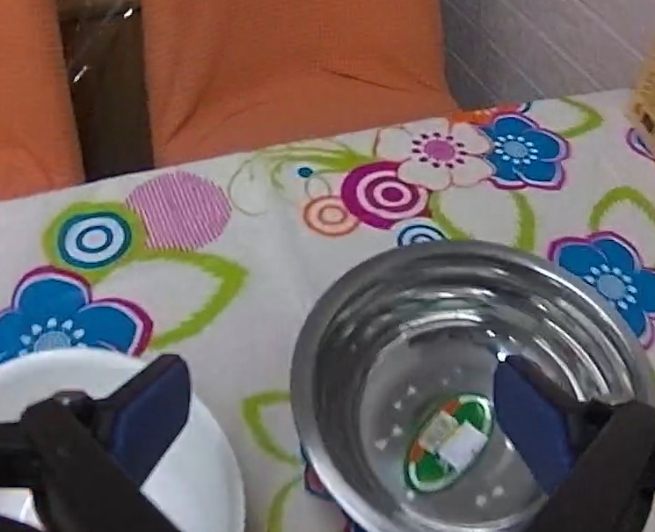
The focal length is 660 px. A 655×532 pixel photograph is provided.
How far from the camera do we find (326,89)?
807 mm

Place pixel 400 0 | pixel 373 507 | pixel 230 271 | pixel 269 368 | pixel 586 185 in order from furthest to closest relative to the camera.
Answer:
1. pixel 400 0
2. pixel 586 185
3. pixel 230 271
4. pixel 269 368
5. pixel 373 507

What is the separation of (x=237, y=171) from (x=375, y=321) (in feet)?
0.469

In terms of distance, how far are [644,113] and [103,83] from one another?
2.507 ft

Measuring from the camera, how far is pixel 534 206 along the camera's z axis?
36.4 centimetres

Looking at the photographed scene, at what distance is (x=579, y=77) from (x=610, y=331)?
23.54 inches

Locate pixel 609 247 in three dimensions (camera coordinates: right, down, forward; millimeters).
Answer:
(160, -9, 349)

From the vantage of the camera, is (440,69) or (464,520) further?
(440,69)

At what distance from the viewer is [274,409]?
0.884ft

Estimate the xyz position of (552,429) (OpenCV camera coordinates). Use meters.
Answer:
(0.040, 0.030, 0.111)

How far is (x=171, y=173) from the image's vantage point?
1.162 feet

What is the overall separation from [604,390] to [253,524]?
0.487ft

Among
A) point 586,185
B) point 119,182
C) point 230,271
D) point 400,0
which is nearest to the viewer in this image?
point 230,271

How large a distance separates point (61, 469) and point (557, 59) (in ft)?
2.738

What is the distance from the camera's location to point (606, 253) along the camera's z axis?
345 mm

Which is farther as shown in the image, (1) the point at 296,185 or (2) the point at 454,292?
(1) the point at 296,185

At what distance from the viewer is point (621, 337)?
25.3 cm

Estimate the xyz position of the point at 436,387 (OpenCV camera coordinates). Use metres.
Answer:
(0.045, 0.051, 0.267)

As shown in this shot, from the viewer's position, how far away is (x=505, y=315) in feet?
0.875

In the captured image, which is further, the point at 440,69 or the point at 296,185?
the point at 440,69

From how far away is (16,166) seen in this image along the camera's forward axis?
660mm

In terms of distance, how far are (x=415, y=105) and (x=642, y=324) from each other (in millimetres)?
554

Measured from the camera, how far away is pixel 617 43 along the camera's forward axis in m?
0.676
